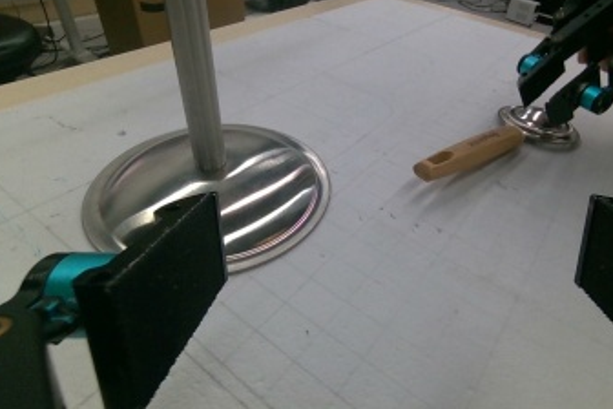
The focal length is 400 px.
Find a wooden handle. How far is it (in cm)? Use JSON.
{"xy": [488, 145], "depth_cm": 29.5}
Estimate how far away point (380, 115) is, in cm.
35.5
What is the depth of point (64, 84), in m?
0.353
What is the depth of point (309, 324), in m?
0.193
